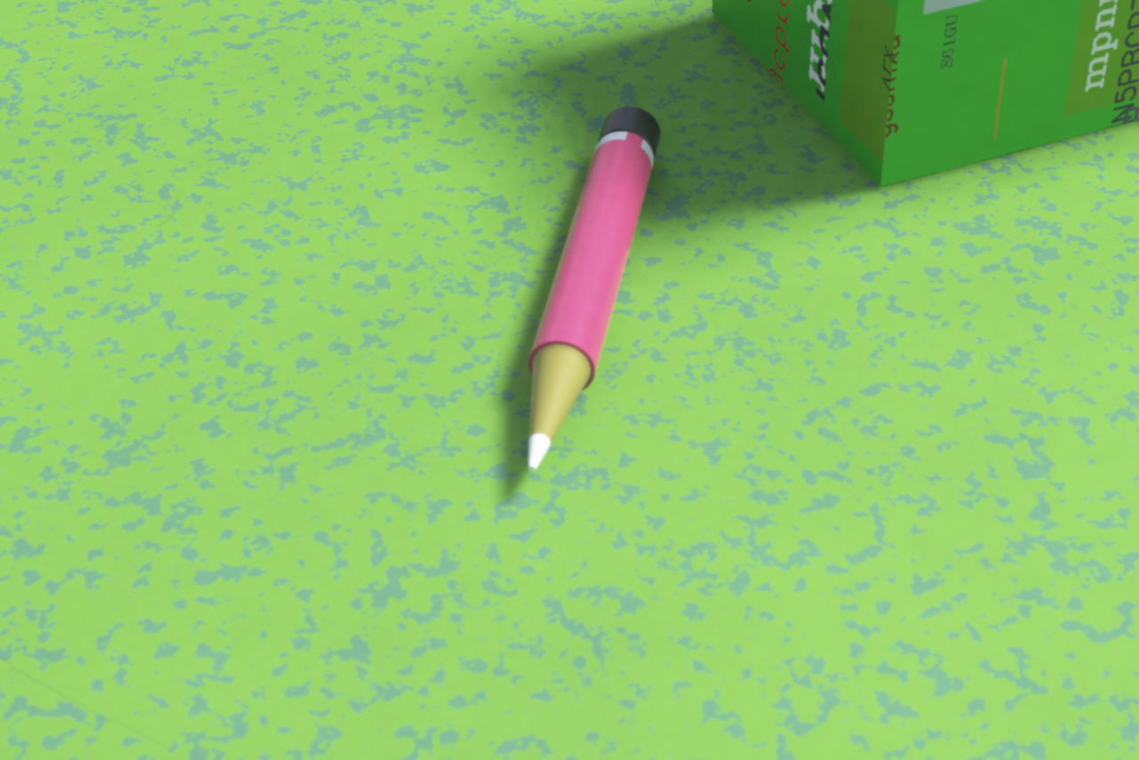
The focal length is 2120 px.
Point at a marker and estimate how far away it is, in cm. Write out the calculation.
Pixel: (589, 272)
Edges: (554, 280), (615, 298)
Apparent size = √((615 − 554)² + (298 − 280)²) = 64 px
Physical size ≈ 1.1 cm
Distance from the camera = focal length × physical size / apparent size = 2120 × 1.1 / 64 = 36.4 cm
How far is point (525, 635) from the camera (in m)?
0.31
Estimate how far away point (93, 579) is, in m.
0.32
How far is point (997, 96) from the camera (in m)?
0.40
